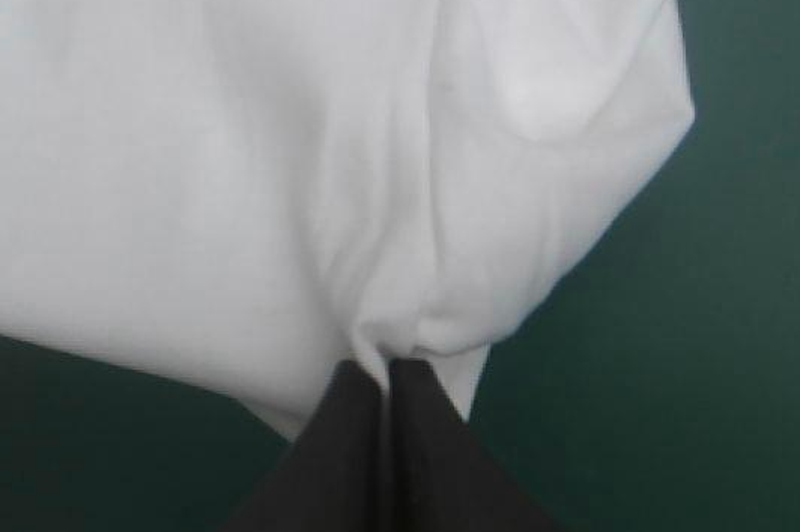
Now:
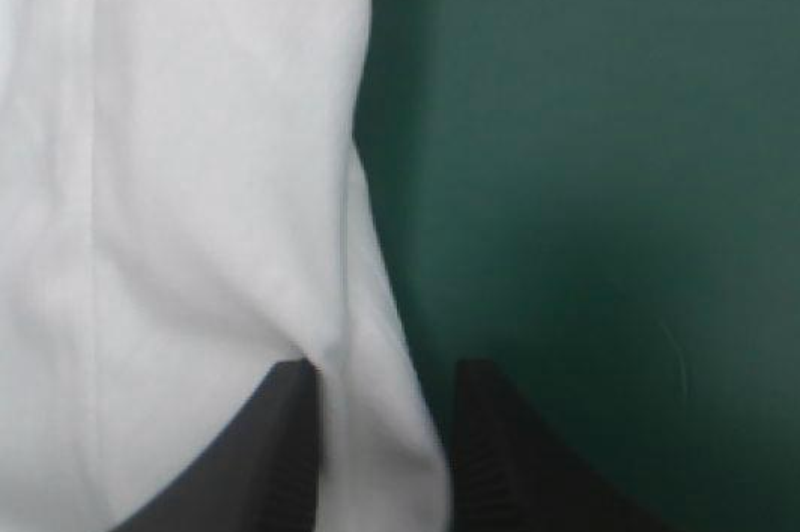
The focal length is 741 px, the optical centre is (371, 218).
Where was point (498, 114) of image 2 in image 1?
[728, 112]
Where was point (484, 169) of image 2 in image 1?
[705, 147]
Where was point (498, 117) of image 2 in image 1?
[727, 114]
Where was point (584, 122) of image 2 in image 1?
[785, 134]
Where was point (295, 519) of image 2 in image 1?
on the gripper
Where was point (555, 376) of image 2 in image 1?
[705, 290]
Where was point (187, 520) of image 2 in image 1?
on the gripper
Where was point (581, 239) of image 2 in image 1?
[753, 210]
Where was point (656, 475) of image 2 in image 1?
[746, 359]
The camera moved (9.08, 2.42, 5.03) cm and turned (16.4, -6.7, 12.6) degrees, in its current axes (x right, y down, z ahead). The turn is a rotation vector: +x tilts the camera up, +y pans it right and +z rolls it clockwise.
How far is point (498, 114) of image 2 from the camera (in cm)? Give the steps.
Match in image 1: (728, 112)
Lens distortion: small
Without the rotation = (728, 112) rotated by (-16.4, 6.7, -12.6) degrees = (824, 235)
Disparity in x = 824 - 498 = 326 px
Pixels from centre = 824 - 371 = 453 px
Depth = (focal length × move right - pixels from centre × move ahead) / disparity = (741 × 9.08 - 453 × 5.03) / 326 = (6728.28 - 2278.59) / 326 = 4449.69 / 326 = 13.6 cm
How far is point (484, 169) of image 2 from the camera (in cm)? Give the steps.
Match in image 1: (705, 147)
Lens distortion: small
Without the rotation = (705, 147) rotated by (-16.4, 6.7, -12.6) degrees = (813, 275)
Disparity in x = 813 - 484 = 329 px
Pixels from centre = 813 - 371 = 442 px
Depth = (focal length × move right - pixels from centre × move ahead) / disparity = (741 × 9.08 - 442 × 5.03) / 329 = (6728.28 - 2223.26) / 329 = 4505.02 / 329 = 13.7 cm
